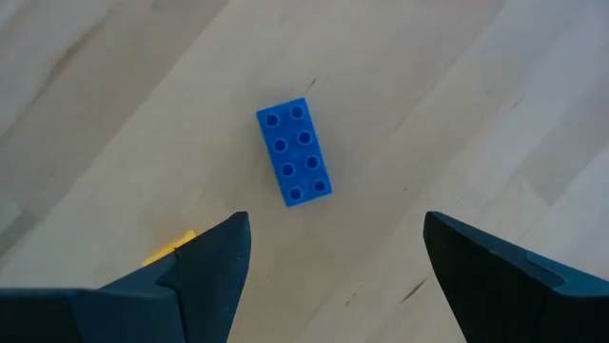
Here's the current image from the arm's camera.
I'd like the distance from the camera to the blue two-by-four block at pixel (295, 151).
7.7 in
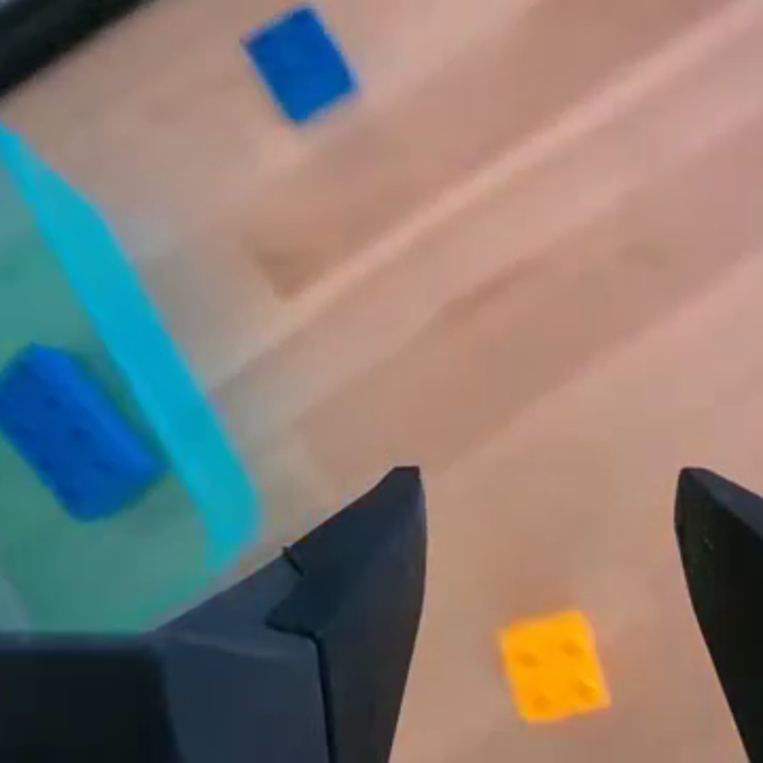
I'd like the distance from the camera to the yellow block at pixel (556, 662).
10.1 in
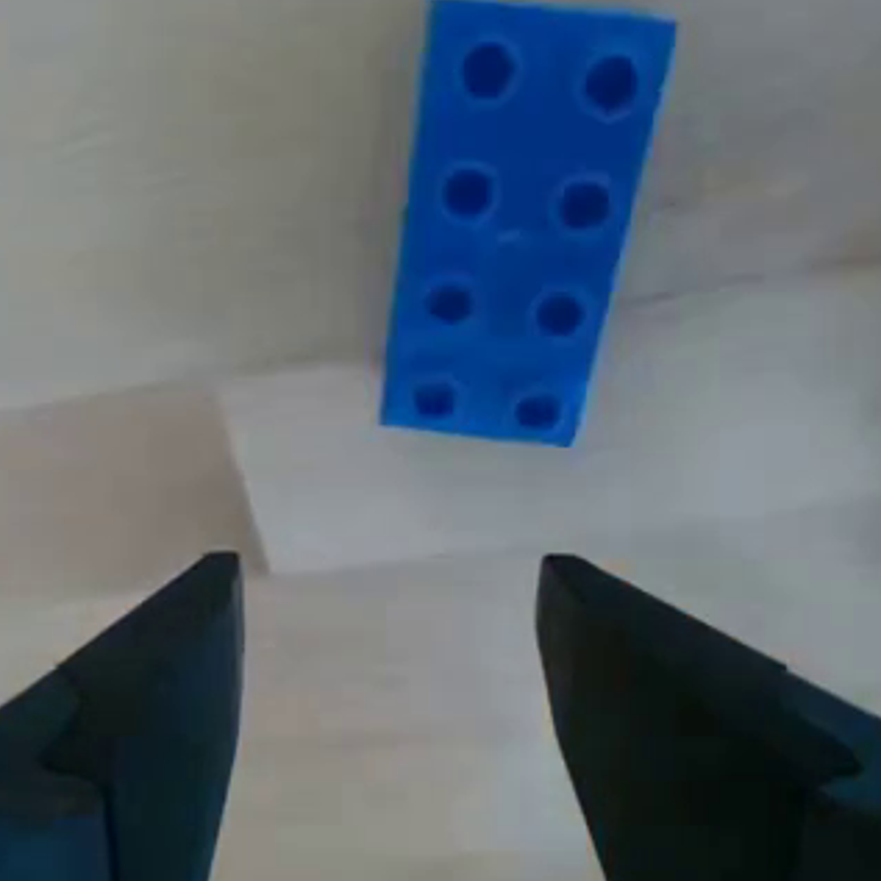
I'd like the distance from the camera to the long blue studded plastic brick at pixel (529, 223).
4.9 in
